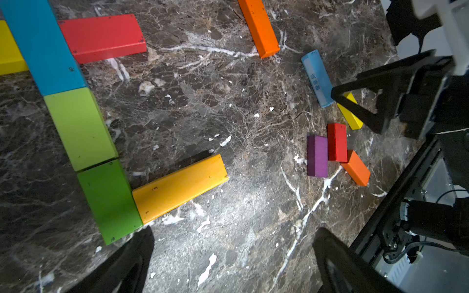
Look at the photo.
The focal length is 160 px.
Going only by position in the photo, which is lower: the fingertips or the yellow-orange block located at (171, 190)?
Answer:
The fingertips
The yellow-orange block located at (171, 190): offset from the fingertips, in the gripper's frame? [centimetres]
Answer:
5.6 cm to the left, 2.2 cm down and 5.9 cm forward
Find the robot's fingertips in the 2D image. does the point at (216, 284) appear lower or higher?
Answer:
Lower
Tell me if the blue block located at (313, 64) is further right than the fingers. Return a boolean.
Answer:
True
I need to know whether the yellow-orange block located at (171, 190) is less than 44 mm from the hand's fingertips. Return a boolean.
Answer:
False
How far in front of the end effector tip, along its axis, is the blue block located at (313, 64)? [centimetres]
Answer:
22.7 cm
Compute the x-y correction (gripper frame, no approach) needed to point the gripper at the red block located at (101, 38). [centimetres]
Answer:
11.5 cm to the left and 9.9 cm up
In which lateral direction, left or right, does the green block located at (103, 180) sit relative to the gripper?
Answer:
Left
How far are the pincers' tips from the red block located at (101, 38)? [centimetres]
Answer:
18.7 cm
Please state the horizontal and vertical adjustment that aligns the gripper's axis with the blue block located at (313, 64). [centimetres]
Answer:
13.4 cm to the right and 7.3 cm up
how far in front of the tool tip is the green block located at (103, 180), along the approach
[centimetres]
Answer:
4.7 cm
